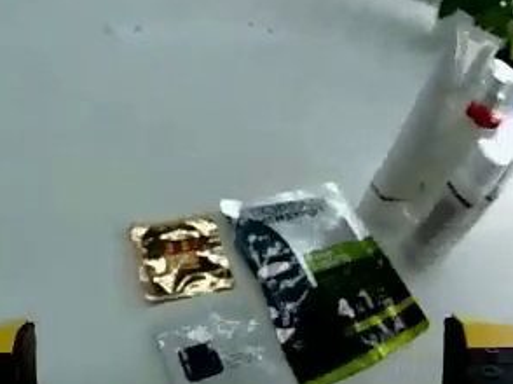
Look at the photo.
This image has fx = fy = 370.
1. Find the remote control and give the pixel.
There isn't a remote control in this view.
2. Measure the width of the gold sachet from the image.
Around 6.2 centimetres across.
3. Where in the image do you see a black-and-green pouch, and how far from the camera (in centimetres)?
(332, 288), 25.0 centimetres
